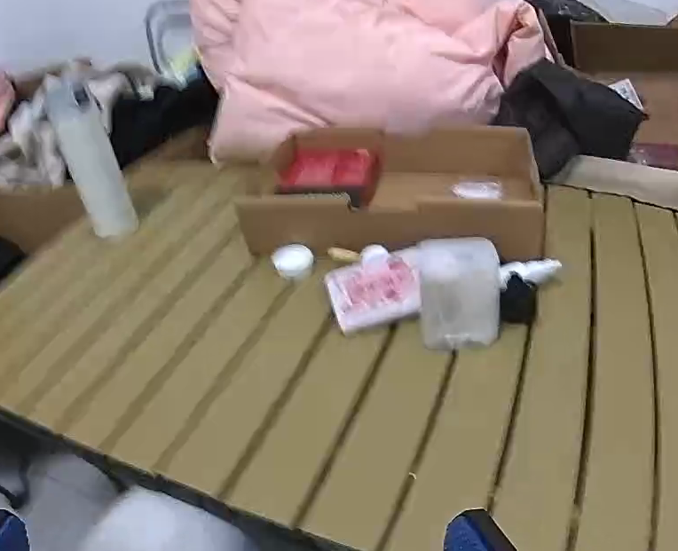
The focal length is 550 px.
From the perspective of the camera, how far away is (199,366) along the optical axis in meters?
0.460

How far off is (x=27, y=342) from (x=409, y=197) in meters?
0.472

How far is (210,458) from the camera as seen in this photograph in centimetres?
37.6

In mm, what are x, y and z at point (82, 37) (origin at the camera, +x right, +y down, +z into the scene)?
(-689, -714, 1345)

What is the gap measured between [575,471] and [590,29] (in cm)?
61.3

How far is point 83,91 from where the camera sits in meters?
0.583

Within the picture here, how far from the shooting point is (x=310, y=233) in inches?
22.03

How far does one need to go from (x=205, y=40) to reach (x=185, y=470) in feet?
2.589

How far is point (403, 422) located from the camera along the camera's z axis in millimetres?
388

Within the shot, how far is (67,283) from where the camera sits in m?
0.612

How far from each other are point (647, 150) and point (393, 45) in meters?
0.391

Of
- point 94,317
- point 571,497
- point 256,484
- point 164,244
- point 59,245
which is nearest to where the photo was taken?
point 571,497

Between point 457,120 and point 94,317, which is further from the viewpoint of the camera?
point 457,120

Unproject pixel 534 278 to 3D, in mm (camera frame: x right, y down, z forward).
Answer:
(180, -2, 480)

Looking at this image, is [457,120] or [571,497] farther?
[457,120]

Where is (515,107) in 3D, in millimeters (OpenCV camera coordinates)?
(249, -236, 711)

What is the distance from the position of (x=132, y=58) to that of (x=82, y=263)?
3.082ft

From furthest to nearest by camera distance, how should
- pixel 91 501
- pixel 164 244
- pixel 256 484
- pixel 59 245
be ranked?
1. pixel 91 501
2. pixel 59 245
3. pixel 164 244
4. pixel 256 484

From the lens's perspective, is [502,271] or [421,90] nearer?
[502,271]

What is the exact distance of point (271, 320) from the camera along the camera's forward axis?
0.501 metres

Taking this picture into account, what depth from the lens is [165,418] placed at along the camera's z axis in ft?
1.352

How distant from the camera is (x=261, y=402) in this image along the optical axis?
0.417 meters

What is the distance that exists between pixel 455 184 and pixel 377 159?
108 millimetres
